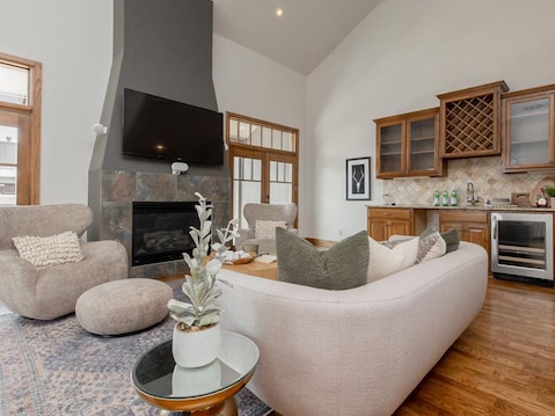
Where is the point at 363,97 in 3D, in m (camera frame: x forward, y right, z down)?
(5.61, 1.63, -2.08)

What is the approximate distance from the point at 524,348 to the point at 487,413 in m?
0.89

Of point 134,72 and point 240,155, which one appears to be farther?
point 240,155

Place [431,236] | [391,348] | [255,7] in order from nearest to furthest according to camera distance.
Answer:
[391,348] < [431,236] < [255,7]

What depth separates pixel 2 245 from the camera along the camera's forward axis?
8.77 ft

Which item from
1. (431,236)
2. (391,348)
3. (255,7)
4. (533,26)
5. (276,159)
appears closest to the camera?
(391,348)

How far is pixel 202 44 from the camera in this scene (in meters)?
4.40

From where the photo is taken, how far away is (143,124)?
382 cm

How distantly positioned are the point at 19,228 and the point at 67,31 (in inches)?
96.7

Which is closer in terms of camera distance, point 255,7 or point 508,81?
point 508,81

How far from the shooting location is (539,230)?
3.27 meters

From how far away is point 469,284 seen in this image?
5.58ft

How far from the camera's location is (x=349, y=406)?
40.8 inches

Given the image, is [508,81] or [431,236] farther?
[508,81]

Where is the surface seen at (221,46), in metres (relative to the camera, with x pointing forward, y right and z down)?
(5.07, -0.92, -2.70)

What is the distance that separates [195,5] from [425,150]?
3.96 metres

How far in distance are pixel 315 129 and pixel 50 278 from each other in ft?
17.2

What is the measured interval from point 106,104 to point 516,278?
5.40 meters

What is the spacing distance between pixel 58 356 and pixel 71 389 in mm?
455

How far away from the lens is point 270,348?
1139 mm

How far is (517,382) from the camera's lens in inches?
62.9

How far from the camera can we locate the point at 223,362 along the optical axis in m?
1.08

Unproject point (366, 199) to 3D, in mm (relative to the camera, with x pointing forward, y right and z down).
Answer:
(5580, 1668, -158)
